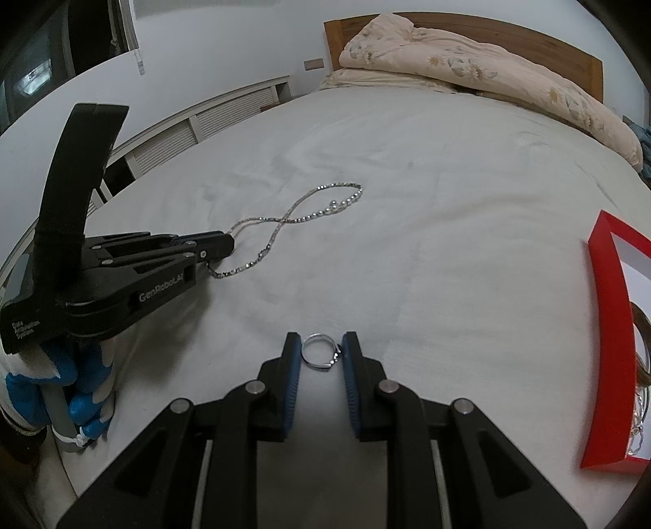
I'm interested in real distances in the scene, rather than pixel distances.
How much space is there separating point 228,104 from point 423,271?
5.652ft

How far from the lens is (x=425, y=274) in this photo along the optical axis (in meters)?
0.148

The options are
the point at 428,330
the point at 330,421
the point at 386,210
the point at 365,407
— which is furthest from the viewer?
the point at 386,210

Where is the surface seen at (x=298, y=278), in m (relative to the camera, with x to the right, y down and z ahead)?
(-0.016, 0.003, 0.165)

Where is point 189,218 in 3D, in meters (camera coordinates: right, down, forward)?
(-0.158, -0.066, 0.263)

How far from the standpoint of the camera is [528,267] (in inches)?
5.27

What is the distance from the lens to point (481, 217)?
17.7 centimetres

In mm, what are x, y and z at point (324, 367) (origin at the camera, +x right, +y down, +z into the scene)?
(1, 46, 118)

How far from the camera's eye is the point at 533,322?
10.8 cm

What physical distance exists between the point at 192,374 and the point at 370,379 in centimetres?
10.6

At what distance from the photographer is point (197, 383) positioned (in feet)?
0.405

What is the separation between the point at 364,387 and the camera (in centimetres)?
8.2

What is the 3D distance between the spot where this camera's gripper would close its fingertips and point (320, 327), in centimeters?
1.1

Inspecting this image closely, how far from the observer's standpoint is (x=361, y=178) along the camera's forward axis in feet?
0.813

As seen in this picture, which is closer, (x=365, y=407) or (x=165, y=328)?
(x=365, y=407)

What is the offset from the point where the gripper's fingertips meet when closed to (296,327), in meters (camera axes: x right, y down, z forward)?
(-0.016, -0.006, 0.011)

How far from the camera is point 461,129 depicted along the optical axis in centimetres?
35.8

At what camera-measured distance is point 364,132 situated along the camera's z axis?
14.81 inches

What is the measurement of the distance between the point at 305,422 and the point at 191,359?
0.082 m

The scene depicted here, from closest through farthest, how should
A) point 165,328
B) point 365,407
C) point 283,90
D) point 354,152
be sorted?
point 365,407 → point 165,328 → point 354,152 → point 283,90

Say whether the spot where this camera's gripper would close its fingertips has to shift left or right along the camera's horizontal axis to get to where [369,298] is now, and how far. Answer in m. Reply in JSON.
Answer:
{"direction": "right", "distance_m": 0.026}

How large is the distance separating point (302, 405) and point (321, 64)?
2057 millimetres

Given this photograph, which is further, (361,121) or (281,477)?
(361,121)

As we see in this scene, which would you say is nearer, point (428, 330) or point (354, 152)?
point (428, 330)

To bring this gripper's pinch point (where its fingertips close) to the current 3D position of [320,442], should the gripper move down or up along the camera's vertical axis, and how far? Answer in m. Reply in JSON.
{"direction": "down", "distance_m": 0.039}

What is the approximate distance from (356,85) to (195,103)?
3.038 feet

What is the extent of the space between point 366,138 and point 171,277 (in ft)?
1.161
